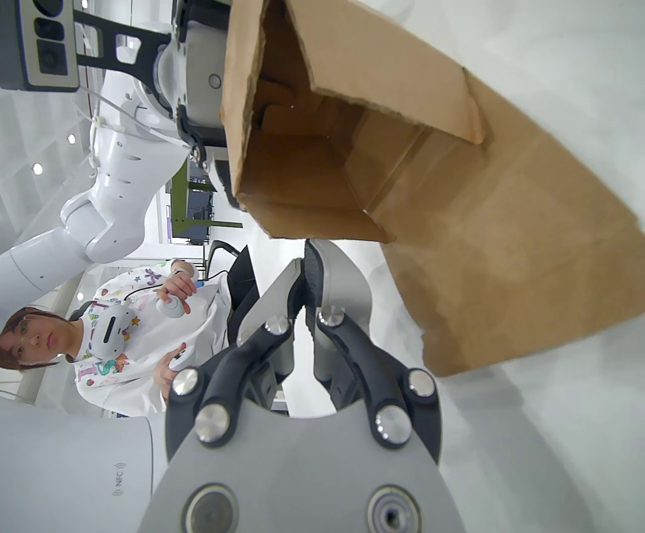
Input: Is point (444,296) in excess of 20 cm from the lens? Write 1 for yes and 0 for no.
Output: 0
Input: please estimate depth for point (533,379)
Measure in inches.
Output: Roughly 2.8 in
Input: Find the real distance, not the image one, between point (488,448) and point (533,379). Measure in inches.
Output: Roughly 1.4 in
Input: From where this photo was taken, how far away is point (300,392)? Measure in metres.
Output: Roughly 0.259 m
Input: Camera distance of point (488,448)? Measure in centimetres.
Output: Roughly 8.2 cm
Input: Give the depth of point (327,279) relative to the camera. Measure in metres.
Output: Roughly 0.095 m
